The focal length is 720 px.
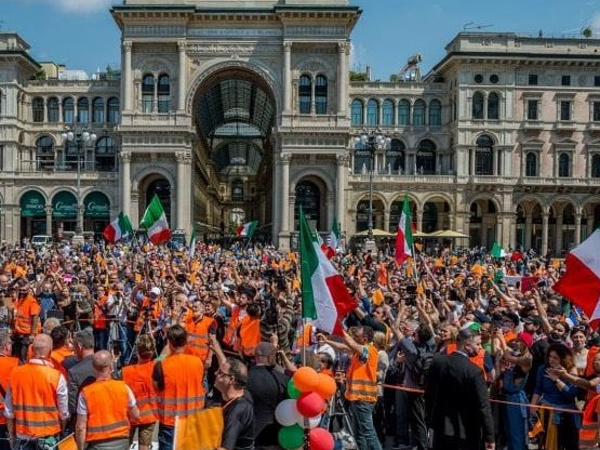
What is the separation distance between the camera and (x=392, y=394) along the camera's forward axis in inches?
404

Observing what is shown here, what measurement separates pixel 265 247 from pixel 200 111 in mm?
27389

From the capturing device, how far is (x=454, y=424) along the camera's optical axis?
6.86 m

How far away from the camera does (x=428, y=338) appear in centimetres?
983

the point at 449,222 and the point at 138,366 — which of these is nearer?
the point at 138,366

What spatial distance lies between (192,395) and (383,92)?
5800 cm

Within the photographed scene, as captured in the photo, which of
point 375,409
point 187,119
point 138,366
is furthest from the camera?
point 187,119

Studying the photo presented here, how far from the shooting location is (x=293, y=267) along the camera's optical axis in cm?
2559

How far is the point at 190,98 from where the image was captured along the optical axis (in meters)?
55.3

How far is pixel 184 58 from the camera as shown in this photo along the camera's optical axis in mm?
55141

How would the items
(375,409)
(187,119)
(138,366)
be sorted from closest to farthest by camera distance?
(138,366) → (375,409) → (187,119)

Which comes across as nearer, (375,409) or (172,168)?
(375,409)

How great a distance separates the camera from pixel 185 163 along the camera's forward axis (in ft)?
180

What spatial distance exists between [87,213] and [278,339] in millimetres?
49052

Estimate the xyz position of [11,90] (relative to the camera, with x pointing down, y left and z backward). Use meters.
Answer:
(-11.32, 24.08, -58.76)

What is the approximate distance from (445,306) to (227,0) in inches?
1881

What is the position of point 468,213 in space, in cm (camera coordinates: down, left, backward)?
(-85, -1348, -6104)

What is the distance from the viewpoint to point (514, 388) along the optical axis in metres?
9.27

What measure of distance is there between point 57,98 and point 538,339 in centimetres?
5826

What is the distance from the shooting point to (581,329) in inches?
439

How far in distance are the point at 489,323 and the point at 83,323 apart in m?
7.29

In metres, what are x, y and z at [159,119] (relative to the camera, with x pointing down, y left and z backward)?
(-8.10, 10.79, -55.18)

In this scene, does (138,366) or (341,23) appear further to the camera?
(341,23)
